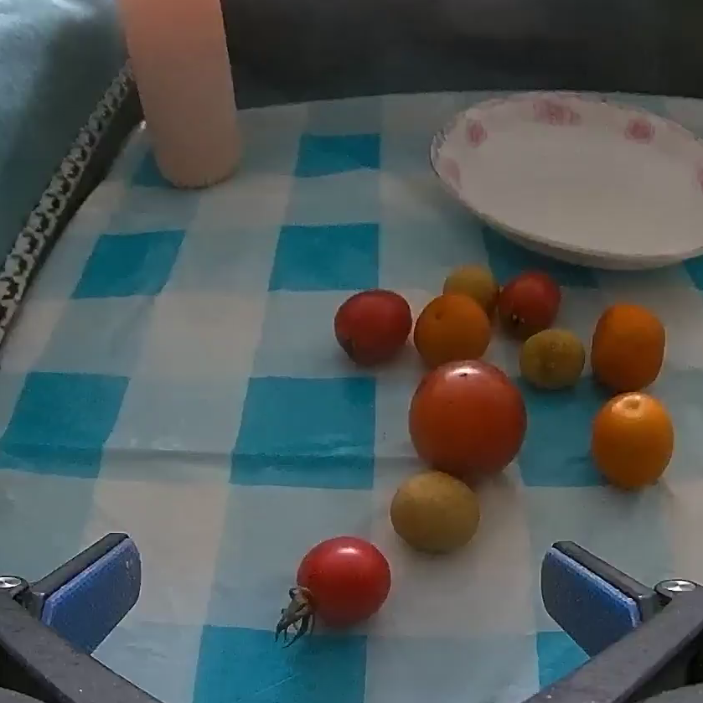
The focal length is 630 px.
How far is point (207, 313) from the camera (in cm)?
29.7
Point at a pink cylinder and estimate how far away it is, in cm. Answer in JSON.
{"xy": [178, 38], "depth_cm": 29.4}
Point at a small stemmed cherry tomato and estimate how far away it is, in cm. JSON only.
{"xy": [343, 580], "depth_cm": 18.4}
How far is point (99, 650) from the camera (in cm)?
19.3
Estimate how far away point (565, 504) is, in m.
0.217
